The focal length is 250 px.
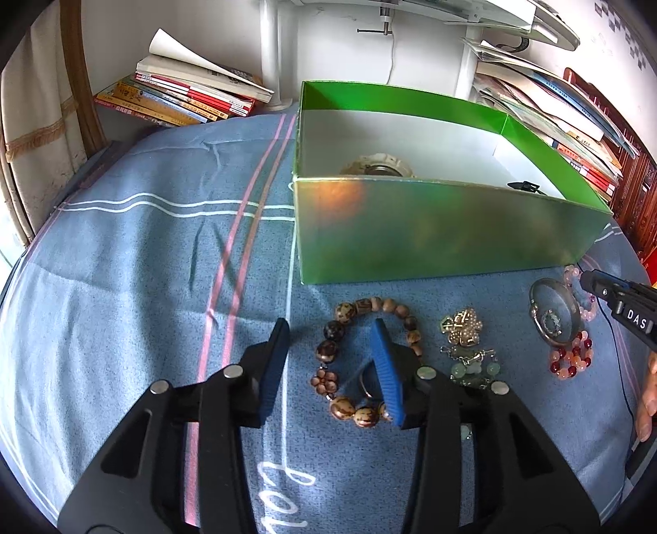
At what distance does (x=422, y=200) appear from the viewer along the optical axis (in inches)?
3.98

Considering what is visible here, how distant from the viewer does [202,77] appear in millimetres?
243

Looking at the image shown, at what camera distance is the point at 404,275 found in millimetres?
146

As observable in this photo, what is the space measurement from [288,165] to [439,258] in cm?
16.9

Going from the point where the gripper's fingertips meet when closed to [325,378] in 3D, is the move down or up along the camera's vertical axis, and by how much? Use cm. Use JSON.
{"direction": "down", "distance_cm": 2.1}

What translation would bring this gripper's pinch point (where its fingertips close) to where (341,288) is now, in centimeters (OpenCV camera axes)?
(0.8, -1.8, 1.8)

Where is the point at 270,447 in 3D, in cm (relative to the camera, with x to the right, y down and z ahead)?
(-2.6, 8.5, 9.0)

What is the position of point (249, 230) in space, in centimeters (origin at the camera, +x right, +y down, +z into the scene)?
(-5.7, -2.2, 17.6)

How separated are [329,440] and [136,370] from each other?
111 millimetres

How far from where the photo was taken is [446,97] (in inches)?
8.85

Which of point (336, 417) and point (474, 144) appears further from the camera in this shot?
point (474, 144)

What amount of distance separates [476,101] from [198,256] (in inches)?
19.37

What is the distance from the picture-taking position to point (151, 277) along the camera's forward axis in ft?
0.468

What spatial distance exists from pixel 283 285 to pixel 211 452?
0.110m

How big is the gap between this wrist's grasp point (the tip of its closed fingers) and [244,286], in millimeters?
56

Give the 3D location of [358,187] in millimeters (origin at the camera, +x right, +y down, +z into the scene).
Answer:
(12, -29, 95)

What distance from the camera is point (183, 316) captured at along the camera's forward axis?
0.425 ft

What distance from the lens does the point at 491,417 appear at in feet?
0.163

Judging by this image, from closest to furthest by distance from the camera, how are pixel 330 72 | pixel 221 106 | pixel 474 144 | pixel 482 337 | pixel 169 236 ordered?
pixel 482 337, pixel 169 236, pixel 474 144, pixel 221 106, pixel 330 72

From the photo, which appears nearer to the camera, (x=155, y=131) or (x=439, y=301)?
(x=439, y=301)

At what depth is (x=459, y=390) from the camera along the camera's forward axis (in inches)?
2.52

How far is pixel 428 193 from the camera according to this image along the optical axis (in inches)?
3.86

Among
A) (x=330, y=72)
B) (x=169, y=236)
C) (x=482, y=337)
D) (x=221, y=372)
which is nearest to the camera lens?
(x=221, y=372)

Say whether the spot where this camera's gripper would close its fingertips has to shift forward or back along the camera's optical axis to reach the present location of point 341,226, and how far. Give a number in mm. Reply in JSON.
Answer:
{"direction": "back", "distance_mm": 19}

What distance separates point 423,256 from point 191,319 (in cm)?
13.7

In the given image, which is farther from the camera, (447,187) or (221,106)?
(221,106)

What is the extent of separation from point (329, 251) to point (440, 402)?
3.37 inches
